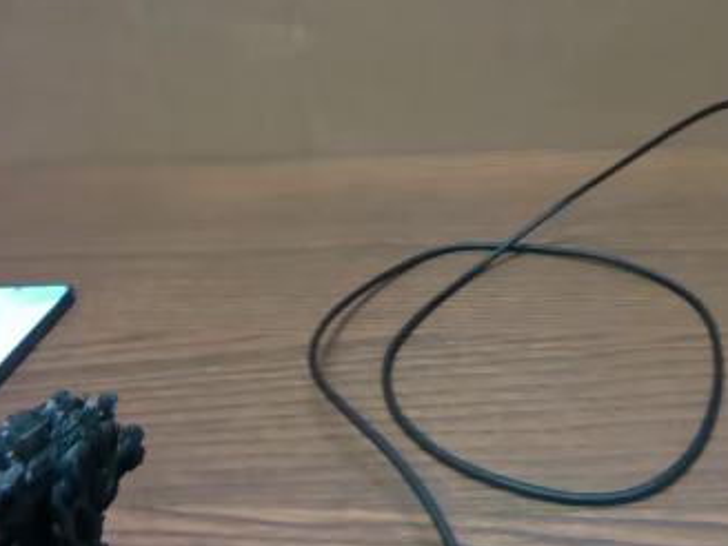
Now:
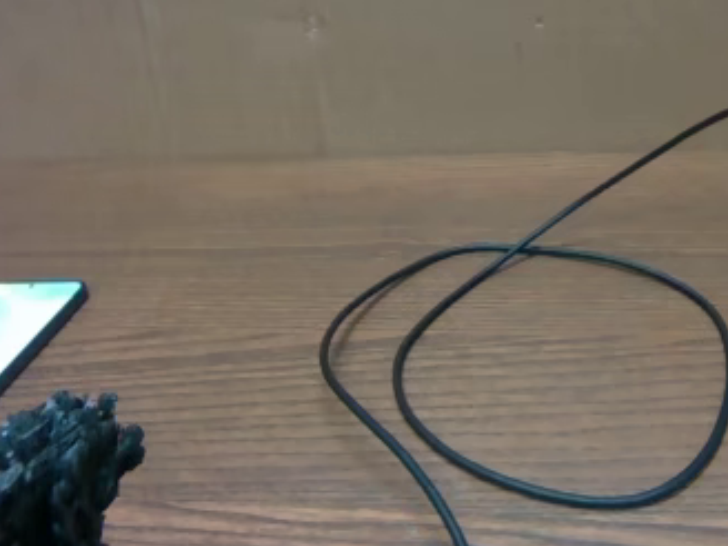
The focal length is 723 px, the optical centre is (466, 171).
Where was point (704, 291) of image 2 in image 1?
[692, 288]
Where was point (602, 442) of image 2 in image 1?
[591, 439]
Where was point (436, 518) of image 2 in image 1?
[425, 517]
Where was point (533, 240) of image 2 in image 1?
[522, 238]
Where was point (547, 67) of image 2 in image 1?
[534, 65]
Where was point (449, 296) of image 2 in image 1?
[438, 295]
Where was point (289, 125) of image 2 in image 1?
[277, 126]
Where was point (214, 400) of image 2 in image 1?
[202, 402]
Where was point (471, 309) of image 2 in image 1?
[460, 308]
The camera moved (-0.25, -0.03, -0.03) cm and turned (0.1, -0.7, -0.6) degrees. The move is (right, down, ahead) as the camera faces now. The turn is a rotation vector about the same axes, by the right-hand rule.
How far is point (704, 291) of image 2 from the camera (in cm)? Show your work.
Match in image 1: (692, 288)
Lens distortion: small
With the camera's turn undone = (692, 288) rotated by (-0.1, 0.7, 0.6) degrees = (701, 292)
Parallax in x = 701 - 704 = -3 px, too small to triangulate
Estimated depth ≈ 43.8 cm
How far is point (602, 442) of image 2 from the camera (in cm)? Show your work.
Match in image 1: (591, 439)
Lens distortion: small
With the camera's turn undone = (591, 439) rotated by (-0.1, 0.7, 0.6) degrees = (597, 442)
Parallax in x = 597 - 602 = -5 px, too small to triangulate
Estimated depth ≈ 33.4 cm
